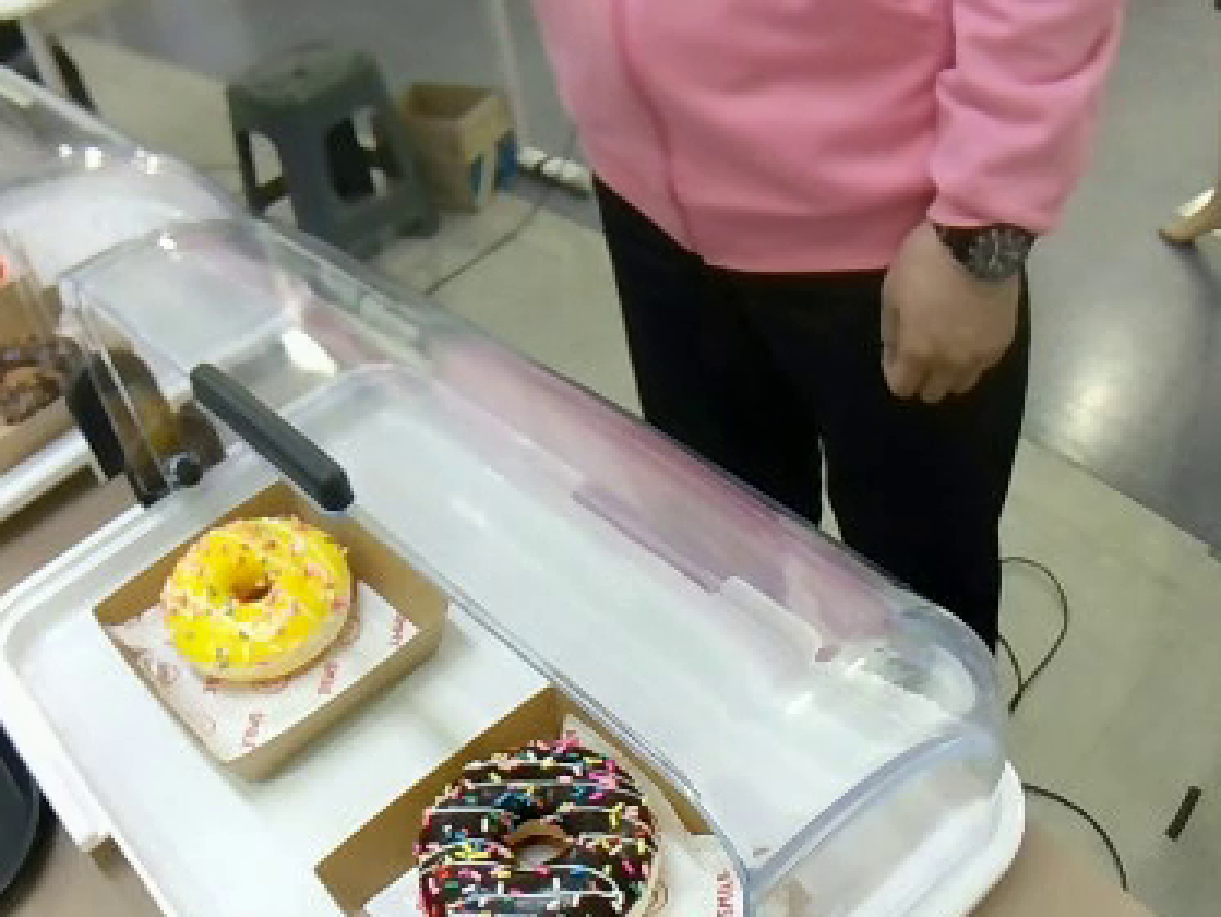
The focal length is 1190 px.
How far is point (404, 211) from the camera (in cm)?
269.8
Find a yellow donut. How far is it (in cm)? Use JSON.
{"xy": [256, 594], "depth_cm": 58.1}
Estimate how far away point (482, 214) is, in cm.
263.0
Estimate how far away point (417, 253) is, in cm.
257.6
